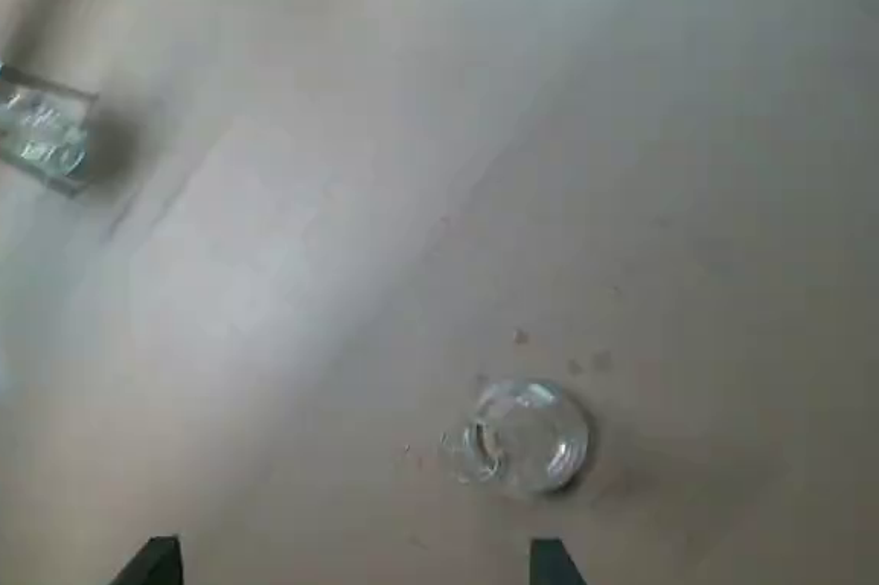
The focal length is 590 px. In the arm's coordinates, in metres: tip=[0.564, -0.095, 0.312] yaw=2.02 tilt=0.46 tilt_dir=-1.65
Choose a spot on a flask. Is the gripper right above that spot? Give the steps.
Flask: pixel (521, 434)
Where the gripper would land: (547, 450)
Error right in the picture ≈ -0.018 m
Error up in the picture ≈ 0.011 m
Picture right, in the arm's axes = (cos(yaw), sin(yaw)) = (cos(2.02), sin(2.02)) = (-0.434, 0.901)
Picture up, in the arm's axes = (-sin(yaw), cos(yaw)) = (-0.901, -0.434)
Move = error right · picture right + error up · picture up = -0.018 · (-0.434, 0.901) + 0.011 · (-0.901, -0.434) = (-0.002, -0.021) m
Target = tip + move = (0.564, -0.095) + (-0.002, -0.021) = (0.562, -0.116) m
Distance to move = √((-0.002)² + (-0.021)²) = 0.021 m
Lined up (within 0.02 m)? 0.021 ≥ 0.02, so no
